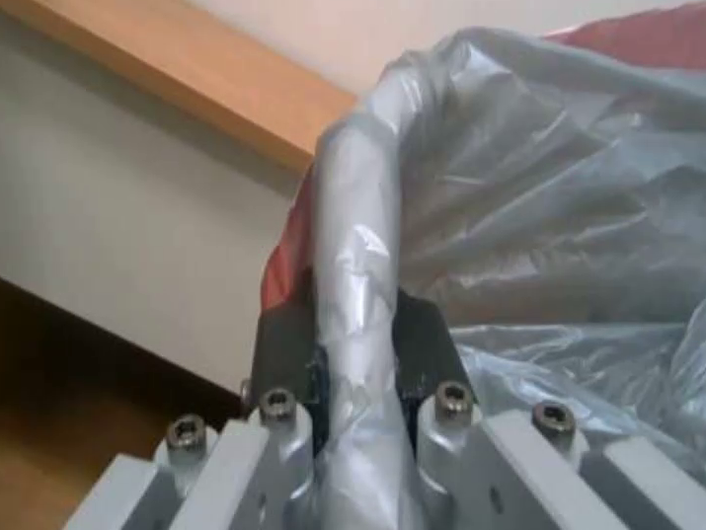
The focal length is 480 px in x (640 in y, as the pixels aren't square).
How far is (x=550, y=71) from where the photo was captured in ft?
0.537

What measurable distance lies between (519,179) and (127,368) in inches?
25.03

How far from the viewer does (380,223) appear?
12.8cm

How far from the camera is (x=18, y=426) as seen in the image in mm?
515

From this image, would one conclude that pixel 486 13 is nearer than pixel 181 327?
No

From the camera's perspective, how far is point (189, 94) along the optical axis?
0.316 meters

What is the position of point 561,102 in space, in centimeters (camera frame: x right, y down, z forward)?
(6.9, -4.1, 16.6)

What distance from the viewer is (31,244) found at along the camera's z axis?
35.9 centimetres

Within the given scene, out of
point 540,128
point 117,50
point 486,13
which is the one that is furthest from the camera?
point 486,13

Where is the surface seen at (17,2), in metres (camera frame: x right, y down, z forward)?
(-0.223, -0.131, 0.295)

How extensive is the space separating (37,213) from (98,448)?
28.5cm

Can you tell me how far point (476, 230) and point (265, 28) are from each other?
546 millimetres

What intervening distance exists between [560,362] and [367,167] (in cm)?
10.6

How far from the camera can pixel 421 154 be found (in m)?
0.162

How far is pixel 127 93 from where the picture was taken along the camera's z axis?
0.328 m

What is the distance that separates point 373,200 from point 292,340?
0.115 ft

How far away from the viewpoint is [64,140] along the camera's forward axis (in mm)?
337

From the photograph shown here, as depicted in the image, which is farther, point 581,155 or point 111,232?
point 111,232

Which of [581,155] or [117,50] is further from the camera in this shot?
[117,50]

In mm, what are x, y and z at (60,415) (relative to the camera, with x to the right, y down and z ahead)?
(-358, 139, 555)

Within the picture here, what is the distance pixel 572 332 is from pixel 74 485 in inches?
20.87

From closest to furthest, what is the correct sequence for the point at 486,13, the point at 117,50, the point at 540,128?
the point at 540,128 < the point at 117,50 < the point at 486,13

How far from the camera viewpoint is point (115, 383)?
2.075ft
